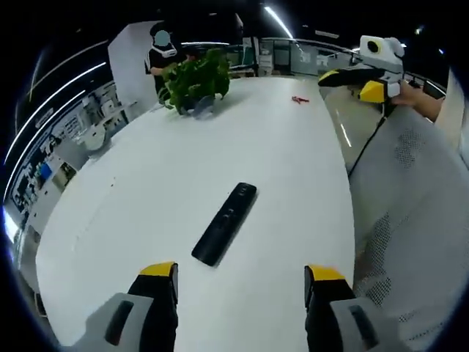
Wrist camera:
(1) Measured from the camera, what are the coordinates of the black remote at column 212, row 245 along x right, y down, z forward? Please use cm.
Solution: (-4.0, 8.0, 20.2)
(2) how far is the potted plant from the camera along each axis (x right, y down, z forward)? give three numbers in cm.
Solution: (-18.2, -40.9, 47.1)
